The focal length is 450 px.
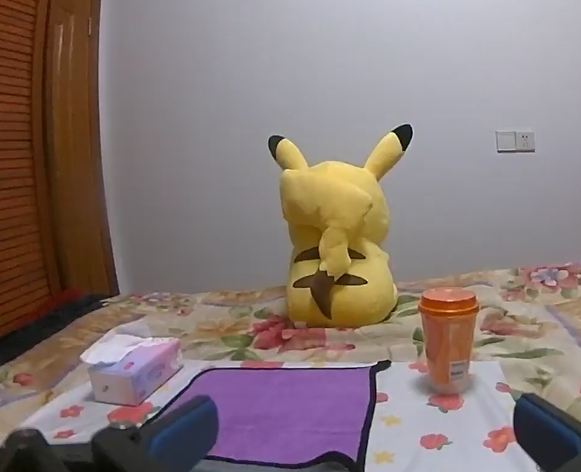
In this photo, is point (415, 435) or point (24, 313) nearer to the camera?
point (415, 435)

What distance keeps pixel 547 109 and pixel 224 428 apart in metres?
1.806

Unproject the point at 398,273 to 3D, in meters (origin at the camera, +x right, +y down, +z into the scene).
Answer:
(0.469, 0.160, 1.902)

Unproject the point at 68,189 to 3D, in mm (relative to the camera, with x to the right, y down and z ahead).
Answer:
(-1054, -245, 1932)

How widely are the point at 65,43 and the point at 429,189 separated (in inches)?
74.17

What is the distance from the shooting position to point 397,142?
39.83 inches

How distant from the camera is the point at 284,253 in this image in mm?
2020

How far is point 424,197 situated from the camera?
1.835 metres

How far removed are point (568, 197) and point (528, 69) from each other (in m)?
0.591

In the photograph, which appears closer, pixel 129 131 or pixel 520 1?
pixel 520 1

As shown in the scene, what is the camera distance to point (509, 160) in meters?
1.721

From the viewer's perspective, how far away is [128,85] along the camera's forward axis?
212.0 centimetres

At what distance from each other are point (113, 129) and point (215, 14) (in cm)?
76.3

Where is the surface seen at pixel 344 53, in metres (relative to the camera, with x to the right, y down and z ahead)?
(0.208, -0.805, 1.847)

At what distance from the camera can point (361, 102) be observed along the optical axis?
185.6 cm

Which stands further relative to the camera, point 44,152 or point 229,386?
point 44,152

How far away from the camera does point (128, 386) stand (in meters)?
0.605

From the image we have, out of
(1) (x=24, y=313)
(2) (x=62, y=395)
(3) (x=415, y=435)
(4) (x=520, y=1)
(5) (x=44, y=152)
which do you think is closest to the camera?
(3) (x=415, y=435)

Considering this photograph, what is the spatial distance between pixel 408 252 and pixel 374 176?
0.945 metres

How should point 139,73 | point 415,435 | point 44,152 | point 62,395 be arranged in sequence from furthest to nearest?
point 139,73 > point 44,152 > point 62,395 > point 415,435

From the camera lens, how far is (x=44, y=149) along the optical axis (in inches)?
44.28

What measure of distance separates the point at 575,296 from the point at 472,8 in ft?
4.623

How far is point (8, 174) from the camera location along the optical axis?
3.297 feet
